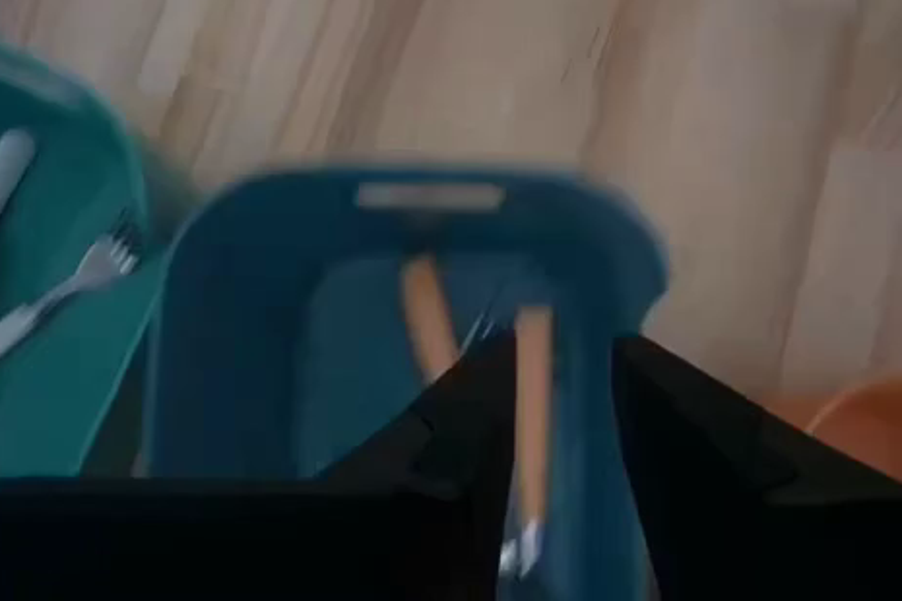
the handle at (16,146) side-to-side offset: Left by 28.0 centimetres
